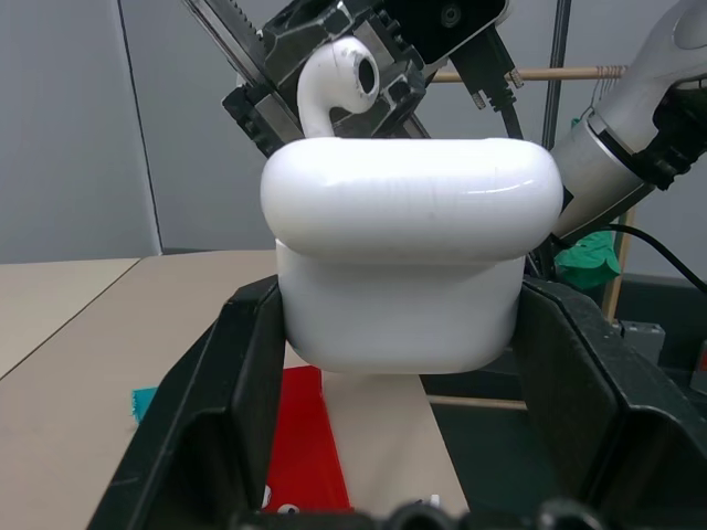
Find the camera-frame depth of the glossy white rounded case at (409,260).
It's roughly 7.8 cm from the lens.
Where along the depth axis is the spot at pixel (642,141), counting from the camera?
27.4 cm.
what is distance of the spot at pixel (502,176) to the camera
Roughly 6.9 cm from the viewpoint.
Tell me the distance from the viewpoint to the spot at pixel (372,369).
The depth is 9.3 cm.
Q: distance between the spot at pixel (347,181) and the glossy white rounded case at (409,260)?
Best guess: 1.8 cm.
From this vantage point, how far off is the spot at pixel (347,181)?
Around 7.0 cm.
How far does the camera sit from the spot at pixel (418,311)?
The spot at pixel (418,311) sits about 8.6 cm away.
